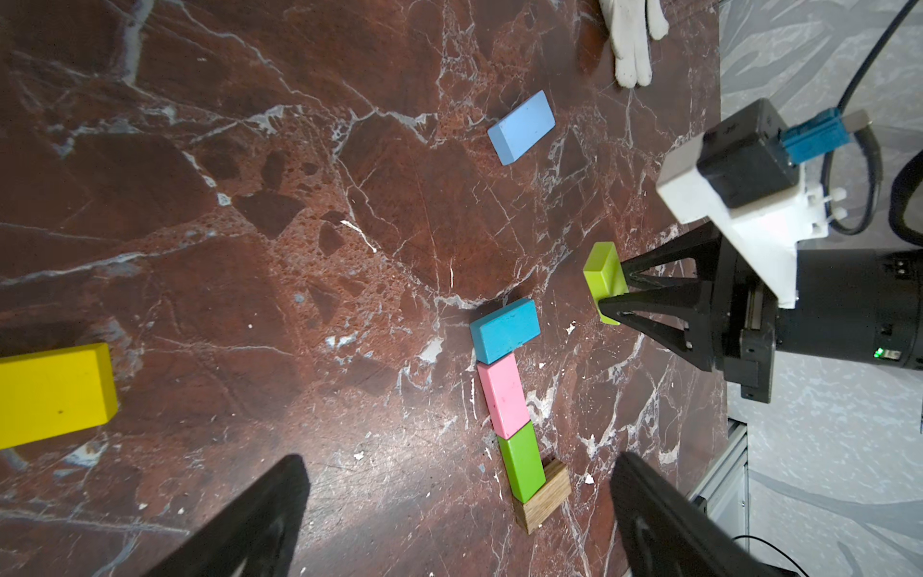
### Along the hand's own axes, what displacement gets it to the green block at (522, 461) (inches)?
In the end effector's own frame, reaching the green block at (522, 461) takes a move of 2.1 inches to the right, 6.1 inches down and 4.6 inches forward.

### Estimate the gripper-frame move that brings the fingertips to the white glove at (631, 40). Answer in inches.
The TCP reaches the white glove at (631, 40) after a tool-frame translation of 7.4 inches to the right, 6.0 inches up and 14.4 inches forward.

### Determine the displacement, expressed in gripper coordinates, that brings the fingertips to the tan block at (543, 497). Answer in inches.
Measured from the fingertips in the gripper's frame, the tan block at (543, 497) lies 3.0 inches to the right, 7.8 inches down and 4.5 inches forward.

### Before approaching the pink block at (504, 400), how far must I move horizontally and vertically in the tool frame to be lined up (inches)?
Aligning the claw with the pink block at (504, 400) in the gripper's own frame takes 1.4 inches to the right and 4.1 inches down.

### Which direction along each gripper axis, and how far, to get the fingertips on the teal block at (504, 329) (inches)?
The TCP reaches the teal block at (504, 329) after a tool-frame translation of 1.4 inches to the right, 2.2 inches down and 5.9 inches forward.

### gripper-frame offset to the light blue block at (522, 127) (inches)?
Move 2.0 inches to the right, 3.1 inches up and 8.7 inches forward.

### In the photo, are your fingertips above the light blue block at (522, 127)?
No.

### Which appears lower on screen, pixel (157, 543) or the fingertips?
Pixel (157, 543) is lower in the photo.

